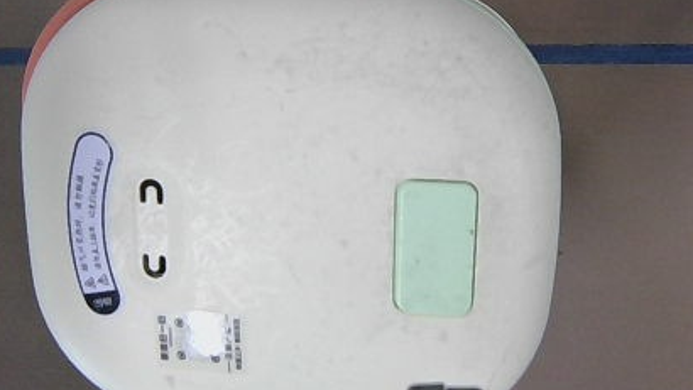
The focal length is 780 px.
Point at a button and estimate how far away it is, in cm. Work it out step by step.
Pixel: (435, 247)
Opposite edges: (433, 316), (436, 180)
Apparent size = √((436 − 433)² + (316 − 180)²) = 136 px
Actual size ≈ 4.5 cm
Depth = focal length × actual size / apparent size = 780 × 4.5 / 136 = 25.8 cm
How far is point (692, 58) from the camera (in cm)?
40.0
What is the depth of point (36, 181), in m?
0.266
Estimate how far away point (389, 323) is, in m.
0.254
